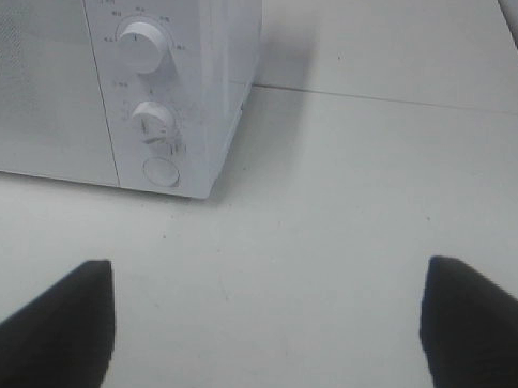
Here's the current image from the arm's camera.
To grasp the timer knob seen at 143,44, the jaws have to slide left.
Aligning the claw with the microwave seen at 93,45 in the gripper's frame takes 5 inches to the left and 0 inches up.
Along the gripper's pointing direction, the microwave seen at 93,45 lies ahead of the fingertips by 14 inches.
